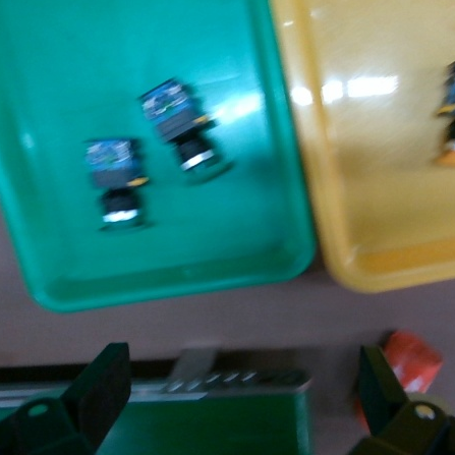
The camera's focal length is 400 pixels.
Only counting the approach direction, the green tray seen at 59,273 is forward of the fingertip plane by 19.4 centimetres.
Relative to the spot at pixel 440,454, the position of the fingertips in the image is higher.
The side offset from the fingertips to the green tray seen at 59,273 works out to 18.3 centimetres left.
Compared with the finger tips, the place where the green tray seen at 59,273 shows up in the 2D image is higher.
